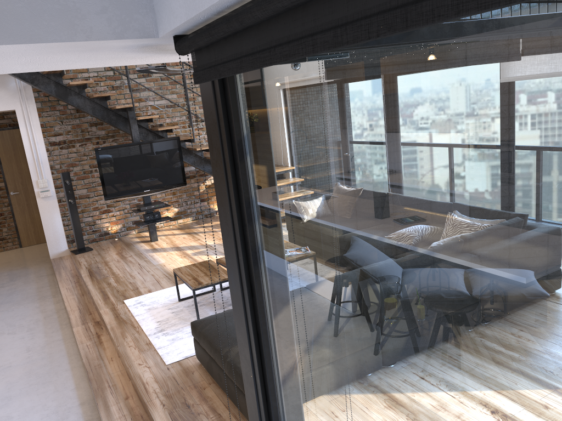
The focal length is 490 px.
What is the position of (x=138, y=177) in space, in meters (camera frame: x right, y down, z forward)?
(-2.04, -0.58, 6.98)

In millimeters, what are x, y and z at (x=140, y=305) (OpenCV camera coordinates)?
(-1424, 891, 4941)

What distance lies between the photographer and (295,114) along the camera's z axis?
1.04 metres

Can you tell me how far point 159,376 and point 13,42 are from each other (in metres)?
2.97

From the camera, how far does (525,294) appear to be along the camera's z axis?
634 mm

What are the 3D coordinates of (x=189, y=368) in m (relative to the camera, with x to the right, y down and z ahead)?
(-0.69, 1.13, 3.65)

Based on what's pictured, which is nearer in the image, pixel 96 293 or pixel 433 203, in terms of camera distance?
pixel 433 203

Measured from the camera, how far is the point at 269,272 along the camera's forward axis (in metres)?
1.34

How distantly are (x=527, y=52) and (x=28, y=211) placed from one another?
9.54 metres

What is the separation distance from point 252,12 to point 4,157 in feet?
29.7

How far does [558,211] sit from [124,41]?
41.4 inches

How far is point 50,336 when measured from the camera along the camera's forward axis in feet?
16.2

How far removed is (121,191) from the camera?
6.90 m

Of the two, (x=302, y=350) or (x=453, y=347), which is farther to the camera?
(x=302, y=350)

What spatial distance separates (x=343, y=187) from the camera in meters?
0.94

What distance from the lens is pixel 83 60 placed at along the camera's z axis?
58.2 inches

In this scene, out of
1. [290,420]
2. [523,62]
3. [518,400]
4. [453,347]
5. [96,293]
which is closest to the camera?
[523,62]

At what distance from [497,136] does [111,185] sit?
6.75m

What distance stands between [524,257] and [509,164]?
120 mm

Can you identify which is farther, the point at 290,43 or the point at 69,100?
the point at 69,100

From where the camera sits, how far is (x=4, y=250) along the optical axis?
28.6 ft

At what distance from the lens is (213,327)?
3431 millimetres

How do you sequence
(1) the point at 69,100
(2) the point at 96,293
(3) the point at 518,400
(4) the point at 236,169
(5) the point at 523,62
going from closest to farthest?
(5) the point at 523,62 < (3) the point at 518,400 < (4) the point at 236,169 < (2) the point at 96,293 < (1) the point at 69,100
